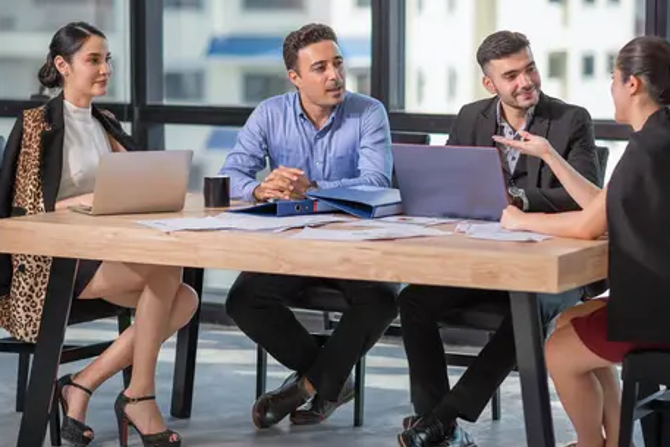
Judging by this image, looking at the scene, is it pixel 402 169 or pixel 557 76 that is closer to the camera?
pixel 402 169

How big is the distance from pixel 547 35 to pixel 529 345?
3.26 metres

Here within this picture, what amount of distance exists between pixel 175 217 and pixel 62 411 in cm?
81

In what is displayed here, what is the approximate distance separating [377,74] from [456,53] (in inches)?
12.3

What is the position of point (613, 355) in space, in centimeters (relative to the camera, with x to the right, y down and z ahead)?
(66, 31, 508)

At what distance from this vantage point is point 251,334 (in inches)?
248

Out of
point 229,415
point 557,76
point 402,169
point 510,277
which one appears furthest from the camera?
point 557,76

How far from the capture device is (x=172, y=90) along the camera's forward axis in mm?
8975

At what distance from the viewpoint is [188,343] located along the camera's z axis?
653 centimetres

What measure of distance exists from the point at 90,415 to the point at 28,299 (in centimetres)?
70

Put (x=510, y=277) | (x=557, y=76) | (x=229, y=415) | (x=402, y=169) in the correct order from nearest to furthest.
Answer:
1. (x=510, y=277)
2. (x=402, y=169)
3. (x=229, y=415)
4. (x=557, y=76)

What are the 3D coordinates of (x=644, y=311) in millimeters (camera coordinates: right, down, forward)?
(712, 203, 4905)

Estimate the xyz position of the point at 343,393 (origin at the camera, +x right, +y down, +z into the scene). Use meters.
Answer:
(0.03, 0.50, 6.32)

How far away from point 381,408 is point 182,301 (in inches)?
34.8

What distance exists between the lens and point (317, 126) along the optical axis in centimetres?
653

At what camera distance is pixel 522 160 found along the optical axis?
6.01 meters

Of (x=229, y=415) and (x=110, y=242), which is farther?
(x=229, y=415)

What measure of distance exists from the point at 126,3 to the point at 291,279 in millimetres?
2991

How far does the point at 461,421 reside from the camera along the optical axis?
21.1 feet

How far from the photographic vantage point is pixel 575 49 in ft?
25.8

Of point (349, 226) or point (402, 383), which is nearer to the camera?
point (349, 226)

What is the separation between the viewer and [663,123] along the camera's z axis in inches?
195

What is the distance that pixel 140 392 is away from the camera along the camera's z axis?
5919mm
